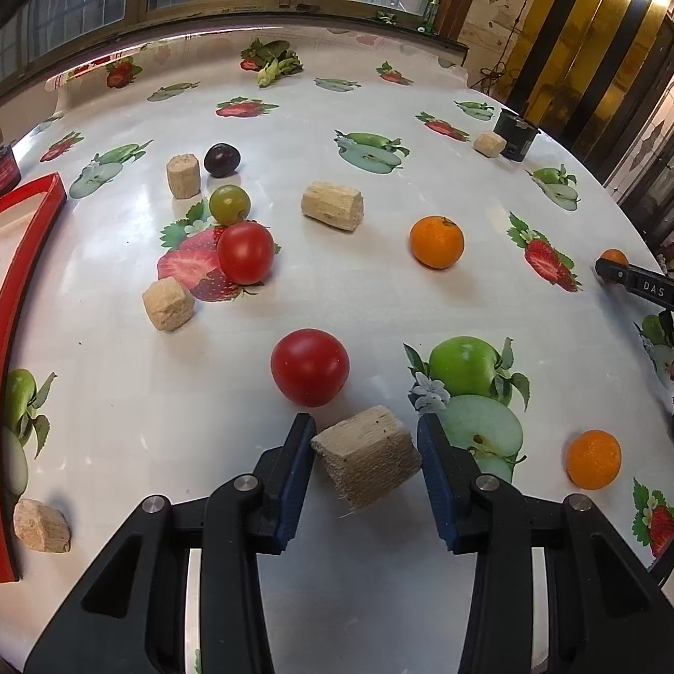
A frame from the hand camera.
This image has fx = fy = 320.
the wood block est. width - 3.2 cm
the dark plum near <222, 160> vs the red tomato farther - The dark plum
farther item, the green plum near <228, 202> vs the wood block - The green plum
